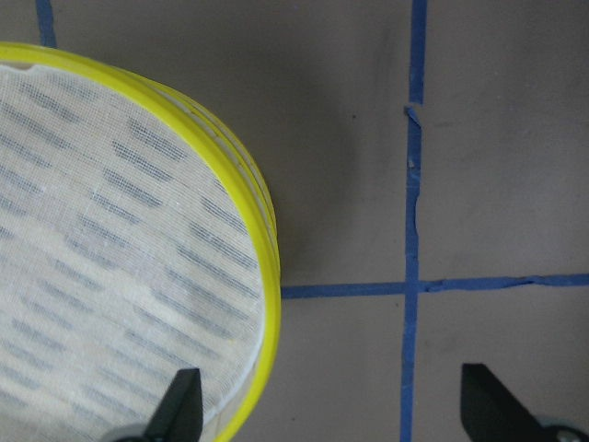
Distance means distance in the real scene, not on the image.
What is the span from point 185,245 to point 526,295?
26.3cm

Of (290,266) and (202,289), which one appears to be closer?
(202,289)

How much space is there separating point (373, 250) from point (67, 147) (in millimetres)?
209

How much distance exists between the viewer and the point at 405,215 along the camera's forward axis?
31.1 cm

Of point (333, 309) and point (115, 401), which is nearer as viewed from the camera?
point (115, 401)

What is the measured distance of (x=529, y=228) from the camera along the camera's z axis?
1.041ft

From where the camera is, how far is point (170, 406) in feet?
0.393

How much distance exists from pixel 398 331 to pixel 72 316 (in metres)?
0.228

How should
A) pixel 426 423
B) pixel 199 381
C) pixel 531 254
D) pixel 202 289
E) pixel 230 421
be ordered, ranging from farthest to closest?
pixel 426 423
pixel 531 254
pixel 202 289
pixel 230 421
pixel 199 381

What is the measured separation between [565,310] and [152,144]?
0.326 metres

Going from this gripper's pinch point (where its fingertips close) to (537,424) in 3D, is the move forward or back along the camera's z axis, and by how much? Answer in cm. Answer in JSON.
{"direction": "back", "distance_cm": 4.8}

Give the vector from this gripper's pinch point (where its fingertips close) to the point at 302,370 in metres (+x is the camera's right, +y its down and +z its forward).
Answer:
(-0.007, 0.060, 0.177)

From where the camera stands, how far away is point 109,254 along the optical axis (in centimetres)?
22.1

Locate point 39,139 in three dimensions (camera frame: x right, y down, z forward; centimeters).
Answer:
(-12.4, -3.9, 20.5)

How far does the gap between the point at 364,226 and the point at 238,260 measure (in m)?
0.121

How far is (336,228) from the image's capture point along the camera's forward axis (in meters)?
0.312

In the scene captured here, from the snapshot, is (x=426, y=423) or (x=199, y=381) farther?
(x=426, y=423)

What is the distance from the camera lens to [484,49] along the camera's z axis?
28.6 cm

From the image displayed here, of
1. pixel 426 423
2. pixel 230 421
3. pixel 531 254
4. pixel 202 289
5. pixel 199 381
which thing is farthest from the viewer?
pixel 426 423

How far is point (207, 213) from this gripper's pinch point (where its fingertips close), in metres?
0.101

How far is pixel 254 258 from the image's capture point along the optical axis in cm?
22.3

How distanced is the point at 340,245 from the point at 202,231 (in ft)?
0.412

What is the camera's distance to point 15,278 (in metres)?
0.222

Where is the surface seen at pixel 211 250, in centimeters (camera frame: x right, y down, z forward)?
(-4.4, 1.5, 22.2)

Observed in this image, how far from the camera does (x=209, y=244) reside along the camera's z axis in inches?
8.69

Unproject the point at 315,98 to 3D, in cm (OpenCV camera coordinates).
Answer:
(1.3, -8.3, 29.0)

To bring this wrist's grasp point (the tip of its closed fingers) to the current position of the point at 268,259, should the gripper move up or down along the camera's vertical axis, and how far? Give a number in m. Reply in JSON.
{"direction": "up", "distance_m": 0.041}
